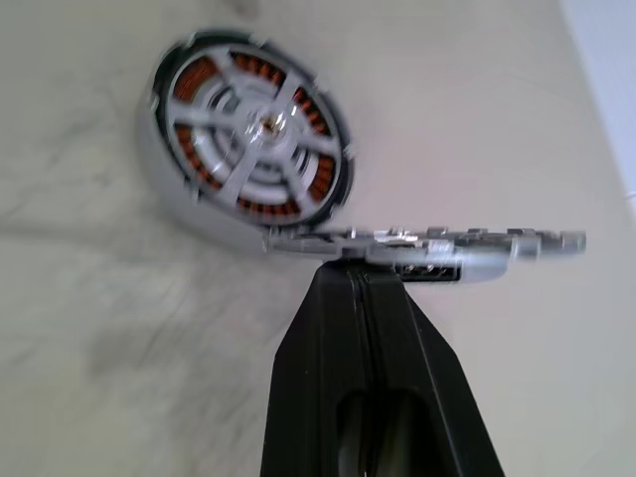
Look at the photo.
How far does the camera sit from the point at (145, 219)?
[a] 36.9 cm
[b] 15.0 cm
[c] 57.9 cm
[d] 23.5 cm
[b] 15.0 cm
Is the spoked rotor at (260, 136) more than 11 cm from where the picture was taken?
[a] Yes
[b] No
[a] Yes
Is the point at (20, 223) further back in the scene than the point at (287, 101)?
[a] Yes
[b] No
[b] No
Check: the point at (120, 96) nearer than 7.7 cm to camera?
[a] No
[b] Yes
[a] No
How far apart, point to point, are the point at (120, 96) and the spoked rotor at (260, 136)?
[a] 5.7 cm
[b] 4.1 cm
[a] 5.7 cm
How far does the point at (87, 179) lie from the point of view of this shot?
[a] 48.0 cm
[b] 26.1 cm
[c] 14.2 cm
[d] 7.8 cm
[c] 14.2 cm
For this image, is the point at (267, 221) less than 30 cm away from the camera?
[a] Yes
[b] No
[a] Yes
